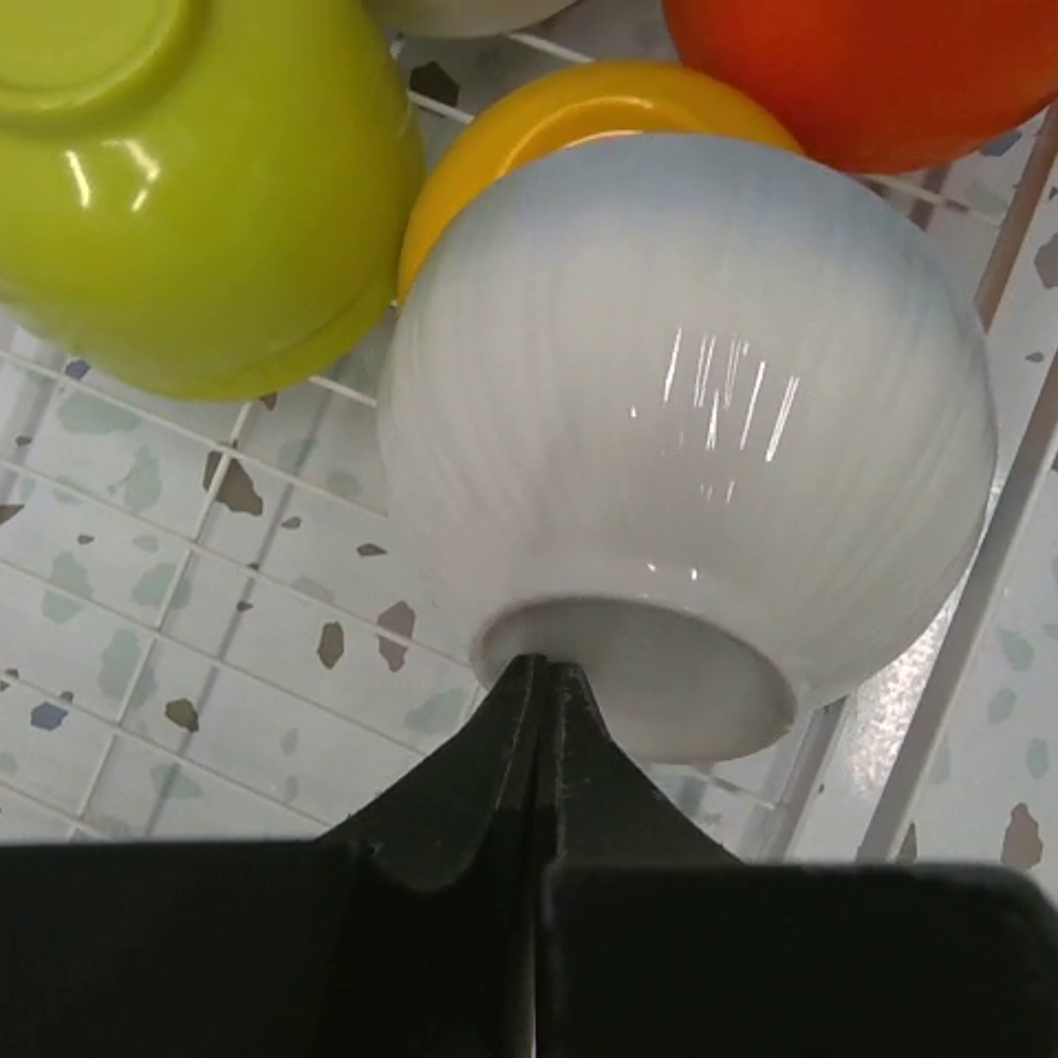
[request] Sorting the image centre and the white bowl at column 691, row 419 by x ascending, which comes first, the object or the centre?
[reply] The centre.
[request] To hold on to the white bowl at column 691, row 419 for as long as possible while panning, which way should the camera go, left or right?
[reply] Right.
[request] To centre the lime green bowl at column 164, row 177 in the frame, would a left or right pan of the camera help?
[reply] Left.
